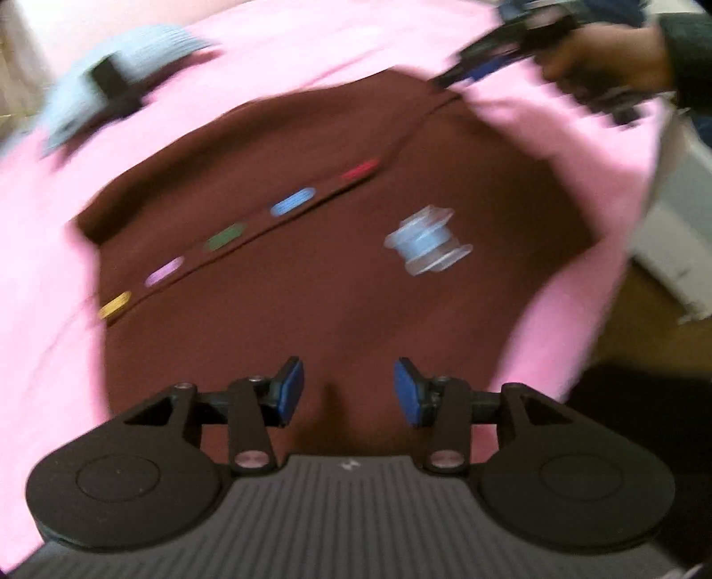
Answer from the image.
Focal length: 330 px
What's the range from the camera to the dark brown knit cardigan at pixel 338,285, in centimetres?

approx. 25.2 centimetres

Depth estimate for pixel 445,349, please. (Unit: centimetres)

approx. 21.9 centimetres

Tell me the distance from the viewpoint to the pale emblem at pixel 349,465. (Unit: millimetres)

approx. 62 millimetres

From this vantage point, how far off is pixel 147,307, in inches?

approx. 10.2 inches

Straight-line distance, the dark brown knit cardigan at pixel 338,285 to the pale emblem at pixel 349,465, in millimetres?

approx. 195 millimetres

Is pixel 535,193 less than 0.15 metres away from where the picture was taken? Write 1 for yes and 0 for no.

0

